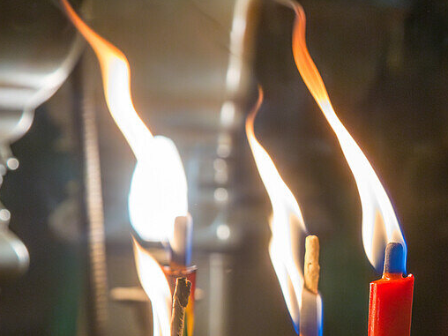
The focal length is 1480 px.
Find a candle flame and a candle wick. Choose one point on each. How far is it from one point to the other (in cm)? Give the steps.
Candle flame: pixel (281, 225), depth ≈ 52.0 cm
Candle wick: pixel (177, 322), depth ≈ 40.9 cm
Difference across the image ≈ 3.9 cm
Depth difference = 52.0 - 40.9 = 11.1 cm
Straight-line distance = √(difference across the image² + depth difference²) = √(3.9² + 11.1²) = 11.8 cm
